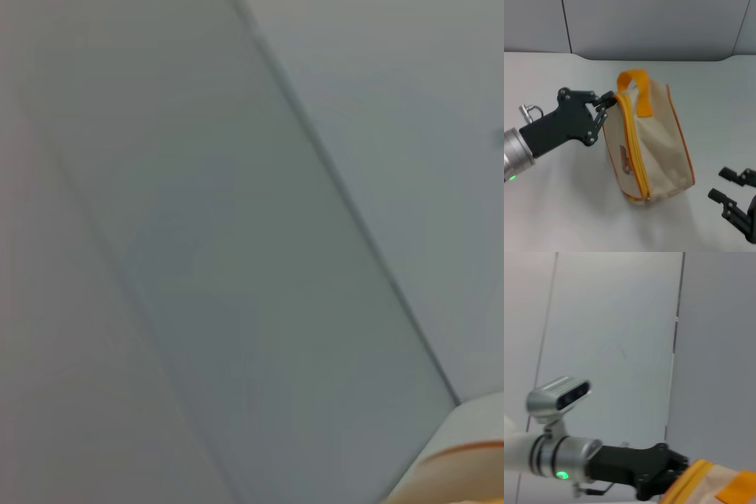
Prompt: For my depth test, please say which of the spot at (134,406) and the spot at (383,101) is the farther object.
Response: the spot at (383,101)

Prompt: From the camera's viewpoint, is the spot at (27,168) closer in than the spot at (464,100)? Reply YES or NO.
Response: YES

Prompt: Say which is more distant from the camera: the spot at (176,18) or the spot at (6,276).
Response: The spot at (176,18) is the more distant one.

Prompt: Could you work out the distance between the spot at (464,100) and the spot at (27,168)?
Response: 50.1cm

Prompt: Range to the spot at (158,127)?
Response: Roughly 71.3cm.

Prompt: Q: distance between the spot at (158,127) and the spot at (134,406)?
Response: Straight line: 29.4cm.

